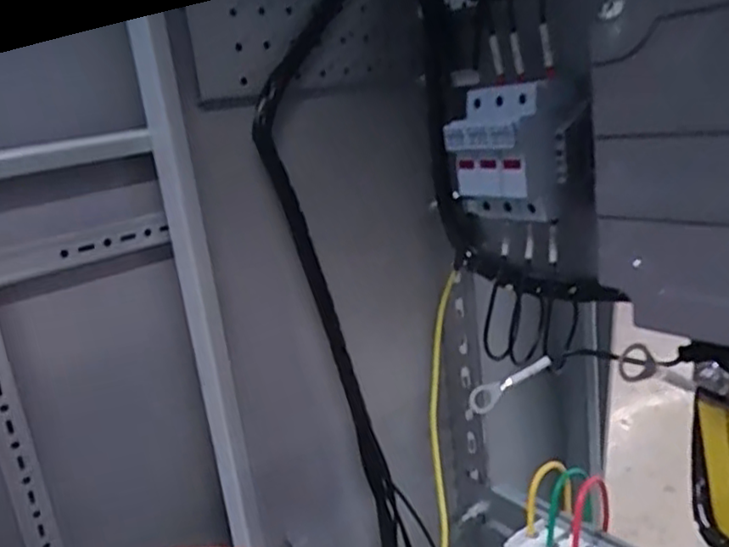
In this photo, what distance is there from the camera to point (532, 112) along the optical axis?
1.214 feet

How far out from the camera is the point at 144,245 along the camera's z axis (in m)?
0.425

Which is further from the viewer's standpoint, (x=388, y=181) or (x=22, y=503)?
(x=388, y=181)

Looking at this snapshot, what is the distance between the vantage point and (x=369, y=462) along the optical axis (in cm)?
49.2

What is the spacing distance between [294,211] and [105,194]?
11.5 cm

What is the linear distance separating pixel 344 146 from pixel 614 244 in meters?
0.244

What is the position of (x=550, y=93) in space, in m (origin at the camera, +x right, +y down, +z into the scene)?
(0.104, -0.101, 0.375)

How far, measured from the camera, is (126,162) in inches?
16.14

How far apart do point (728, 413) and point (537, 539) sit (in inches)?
8.03

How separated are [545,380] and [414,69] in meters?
0.320

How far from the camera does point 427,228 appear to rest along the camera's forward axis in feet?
1.816

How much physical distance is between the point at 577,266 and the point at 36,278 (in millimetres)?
324

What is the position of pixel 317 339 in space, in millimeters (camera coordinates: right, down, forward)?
(-36, 50, 513)

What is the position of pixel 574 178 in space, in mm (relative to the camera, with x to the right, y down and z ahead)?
(122, -55, 388)

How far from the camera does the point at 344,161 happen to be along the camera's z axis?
0.519m

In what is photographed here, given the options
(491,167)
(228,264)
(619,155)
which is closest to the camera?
(619,155)

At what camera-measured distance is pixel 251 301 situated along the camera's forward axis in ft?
1.554

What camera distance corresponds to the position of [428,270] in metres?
0.565

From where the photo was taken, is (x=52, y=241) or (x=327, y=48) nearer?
(x=52, y=241)

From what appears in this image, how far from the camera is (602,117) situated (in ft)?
1.015

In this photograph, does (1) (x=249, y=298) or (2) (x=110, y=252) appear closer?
(2) (x=110, y=252)

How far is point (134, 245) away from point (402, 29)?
0.253 m

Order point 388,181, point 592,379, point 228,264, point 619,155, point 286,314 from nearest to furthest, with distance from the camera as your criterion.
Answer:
point 619,155, point 228,264, point 286,314, point 388,181, point 592,379
